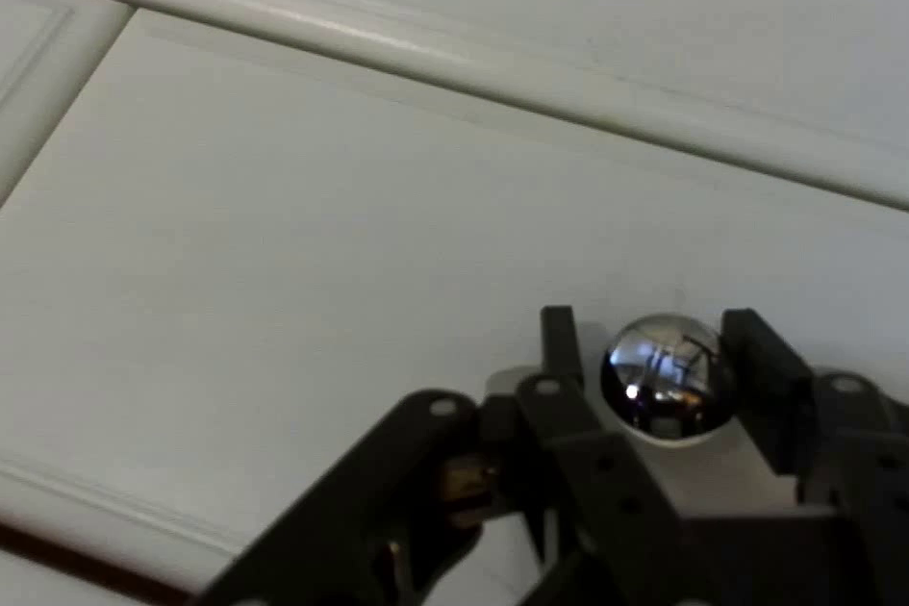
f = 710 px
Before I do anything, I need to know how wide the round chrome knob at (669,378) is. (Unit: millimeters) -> 28 millimeters wide.
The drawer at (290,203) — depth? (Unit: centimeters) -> Depth: 19.3 centimeters.
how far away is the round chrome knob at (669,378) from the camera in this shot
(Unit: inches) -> Depth: 6.2 inches.
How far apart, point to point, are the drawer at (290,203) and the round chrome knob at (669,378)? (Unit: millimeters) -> Best guess: 111 millimeters.
